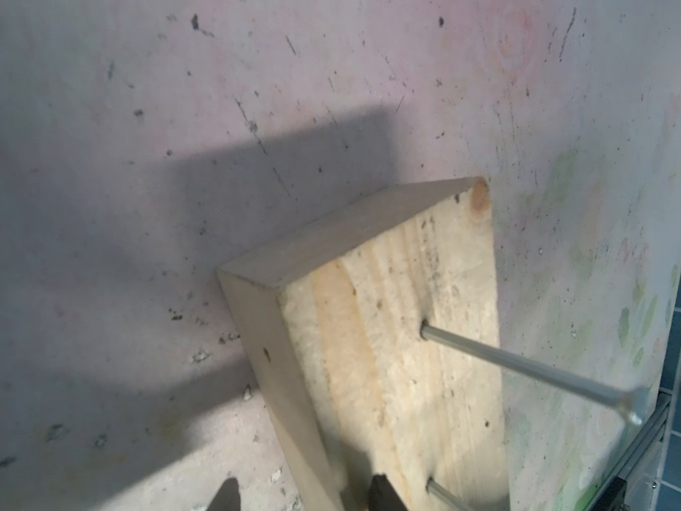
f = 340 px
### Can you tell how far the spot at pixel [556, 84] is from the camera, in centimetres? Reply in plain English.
The z-distance from the camera to the spot at pixel [556, 84] is 21.7 centimetres.

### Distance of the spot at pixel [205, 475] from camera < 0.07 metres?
no

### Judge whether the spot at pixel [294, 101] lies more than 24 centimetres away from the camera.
no

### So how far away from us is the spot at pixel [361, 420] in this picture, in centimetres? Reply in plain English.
The spot at pixel [361, 420] sits 8.7 centimetres from the camera.

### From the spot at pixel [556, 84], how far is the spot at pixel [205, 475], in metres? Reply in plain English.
The spot at pixel [556, 84] and the spot at pixel [205, 475] are 0.255 metres apart.

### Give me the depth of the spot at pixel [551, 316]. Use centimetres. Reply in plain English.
The range from the camera to the spot at pixel [551, 316] is 25.6 centimetres.

